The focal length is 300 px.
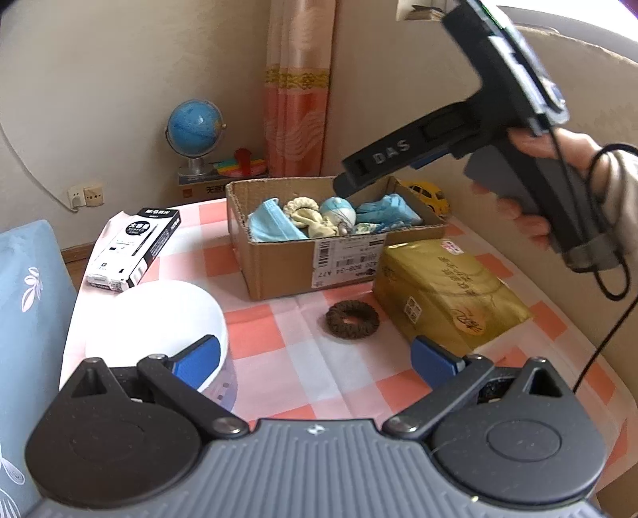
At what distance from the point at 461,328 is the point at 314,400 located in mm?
122

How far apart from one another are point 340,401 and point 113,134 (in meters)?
1.22

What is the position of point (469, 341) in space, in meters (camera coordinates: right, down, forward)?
(0.110, 0.053, 0.188)

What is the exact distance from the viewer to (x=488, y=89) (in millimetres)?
116

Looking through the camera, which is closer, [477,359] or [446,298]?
[477,359]

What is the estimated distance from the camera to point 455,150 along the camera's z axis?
15.1 centimetres

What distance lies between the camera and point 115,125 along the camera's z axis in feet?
2.82

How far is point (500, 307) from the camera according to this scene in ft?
0.71

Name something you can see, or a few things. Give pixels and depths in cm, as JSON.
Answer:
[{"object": "open cardboard box", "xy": [279, 271], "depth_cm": 26.7}, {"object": "black-and-white carton", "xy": [136, 247], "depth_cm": 30.8}, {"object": "blue face mask", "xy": [271, 223], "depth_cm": 29.3}, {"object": "brown scrunchie", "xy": [352, 319], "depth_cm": 27.3}, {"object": "white bowl", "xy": [160, 319], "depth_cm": 17.2}, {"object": "gold packet", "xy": [443, 295], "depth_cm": 22.3}]

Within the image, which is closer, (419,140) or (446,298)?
(419,140)

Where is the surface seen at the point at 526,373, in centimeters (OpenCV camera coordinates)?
(6.7, 3.4, 7.3)

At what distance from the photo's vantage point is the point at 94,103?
76.2cm

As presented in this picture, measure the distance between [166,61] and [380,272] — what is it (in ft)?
3.68

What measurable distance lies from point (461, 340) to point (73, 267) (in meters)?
1.50

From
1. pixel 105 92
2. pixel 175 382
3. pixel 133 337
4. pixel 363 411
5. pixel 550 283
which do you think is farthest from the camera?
pixel 105 92

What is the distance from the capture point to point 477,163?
0.16 meters

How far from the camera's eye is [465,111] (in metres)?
0.13

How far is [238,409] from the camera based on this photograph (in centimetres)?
19.8
